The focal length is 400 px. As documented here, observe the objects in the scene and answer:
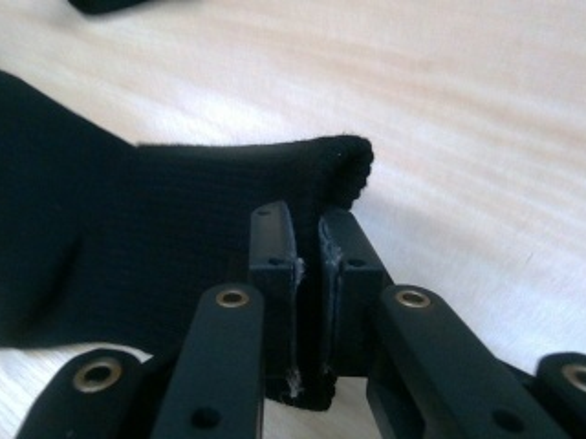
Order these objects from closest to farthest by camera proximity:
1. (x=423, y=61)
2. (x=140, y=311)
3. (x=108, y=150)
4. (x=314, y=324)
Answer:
(x=314, y=324) < (x=140, y=311) < (x=108, y=150) < (x=423, y=61)

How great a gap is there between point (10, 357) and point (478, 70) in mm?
226

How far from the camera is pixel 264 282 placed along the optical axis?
0.246 feet

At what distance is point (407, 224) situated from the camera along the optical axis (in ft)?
0.50

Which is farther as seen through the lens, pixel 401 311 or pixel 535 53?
pixel 535 53

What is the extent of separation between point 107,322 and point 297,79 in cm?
13.7

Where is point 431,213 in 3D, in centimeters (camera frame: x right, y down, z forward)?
(5.1, -0.2, 15.4)

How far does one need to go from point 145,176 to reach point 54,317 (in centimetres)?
6.2

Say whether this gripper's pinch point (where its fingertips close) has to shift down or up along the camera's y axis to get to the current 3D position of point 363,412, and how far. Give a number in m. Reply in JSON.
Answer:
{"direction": "down", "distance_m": 0.052}

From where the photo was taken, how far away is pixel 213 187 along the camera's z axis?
0.434 feet

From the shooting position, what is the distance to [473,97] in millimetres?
179

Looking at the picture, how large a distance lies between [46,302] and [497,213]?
0.546 ft

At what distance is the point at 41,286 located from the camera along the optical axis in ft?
0.45

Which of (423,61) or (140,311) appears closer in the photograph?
(140,311)

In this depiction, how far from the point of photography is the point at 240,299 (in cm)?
7.3

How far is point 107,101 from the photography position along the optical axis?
0.643 ft

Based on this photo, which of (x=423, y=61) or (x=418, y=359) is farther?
(x=423, y=61)

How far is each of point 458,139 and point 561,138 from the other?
0.04 meters

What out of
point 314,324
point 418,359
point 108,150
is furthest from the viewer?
point 108,150

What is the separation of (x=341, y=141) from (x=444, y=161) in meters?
0.07

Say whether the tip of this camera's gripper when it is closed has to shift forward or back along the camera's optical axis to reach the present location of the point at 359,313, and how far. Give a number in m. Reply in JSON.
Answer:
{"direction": "back", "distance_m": 0.035}

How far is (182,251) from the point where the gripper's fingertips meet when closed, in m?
0.04

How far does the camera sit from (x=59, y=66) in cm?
21.3

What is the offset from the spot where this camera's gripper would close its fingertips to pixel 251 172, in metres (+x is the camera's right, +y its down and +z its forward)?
(-0.012, -0.021, 0.013)

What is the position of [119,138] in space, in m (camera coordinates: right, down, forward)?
(-0.080, -0.038, 0.178)

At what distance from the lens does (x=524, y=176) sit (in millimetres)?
159

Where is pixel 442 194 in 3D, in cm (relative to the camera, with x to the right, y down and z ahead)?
(5.6, -0.9, 15.7)
